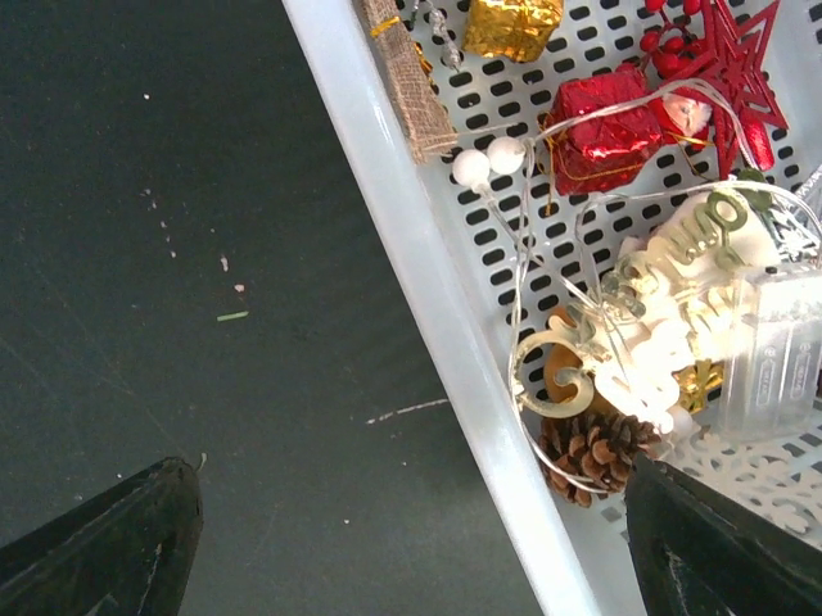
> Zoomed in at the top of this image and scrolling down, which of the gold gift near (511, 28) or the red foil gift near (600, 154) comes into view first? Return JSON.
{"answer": "the gold gift"}
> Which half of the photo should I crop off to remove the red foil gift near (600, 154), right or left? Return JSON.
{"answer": "right"}
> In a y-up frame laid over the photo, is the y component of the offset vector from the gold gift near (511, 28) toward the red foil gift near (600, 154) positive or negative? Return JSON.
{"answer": "negative"}
